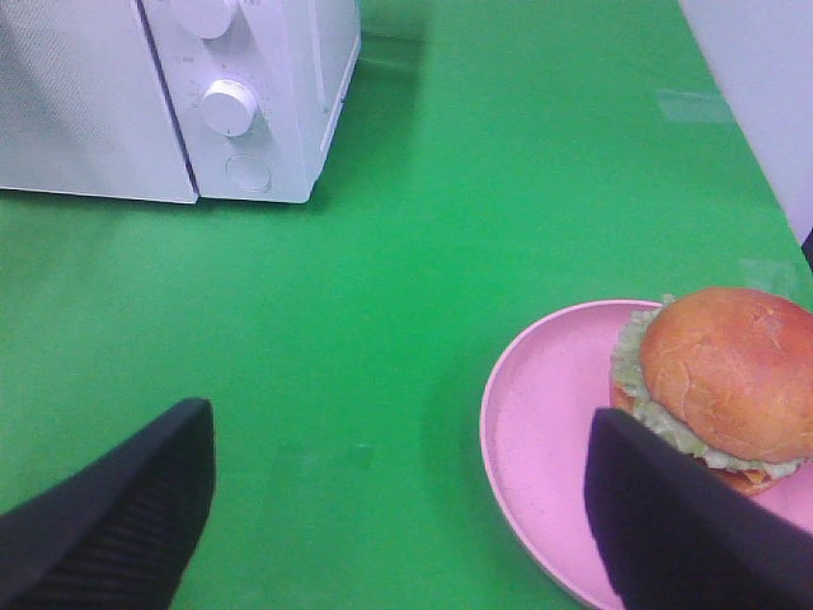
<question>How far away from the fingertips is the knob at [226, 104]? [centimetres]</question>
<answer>37.7</answer>
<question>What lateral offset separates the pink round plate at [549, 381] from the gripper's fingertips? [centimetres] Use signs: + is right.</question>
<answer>9.8</answer>
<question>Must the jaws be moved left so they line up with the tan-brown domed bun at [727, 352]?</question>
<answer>no</answer>
